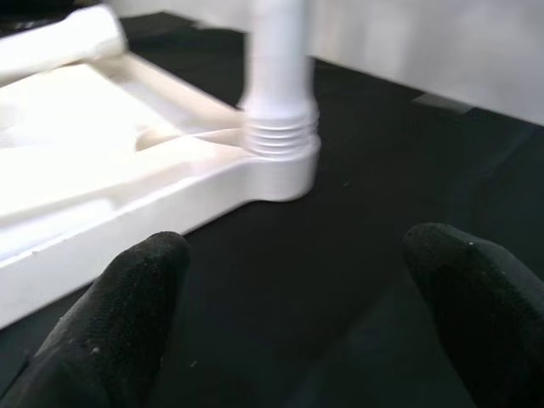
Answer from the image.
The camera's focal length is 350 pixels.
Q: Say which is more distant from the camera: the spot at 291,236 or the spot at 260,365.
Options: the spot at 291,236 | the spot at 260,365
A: the spot at 291,236
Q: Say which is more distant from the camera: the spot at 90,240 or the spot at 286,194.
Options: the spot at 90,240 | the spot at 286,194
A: the spot at 286,194
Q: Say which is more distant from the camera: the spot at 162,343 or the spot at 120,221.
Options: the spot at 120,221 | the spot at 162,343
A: the spot at 120,221
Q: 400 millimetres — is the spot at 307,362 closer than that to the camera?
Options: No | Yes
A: Yes
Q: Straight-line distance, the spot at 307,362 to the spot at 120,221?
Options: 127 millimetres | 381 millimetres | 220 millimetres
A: 127 millimetres
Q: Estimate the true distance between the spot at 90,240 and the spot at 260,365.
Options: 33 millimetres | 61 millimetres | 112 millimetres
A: 112 millimetres
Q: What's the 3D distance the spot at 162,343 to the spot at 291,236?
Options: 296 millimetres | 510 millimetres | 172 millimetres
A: 172 millimetres
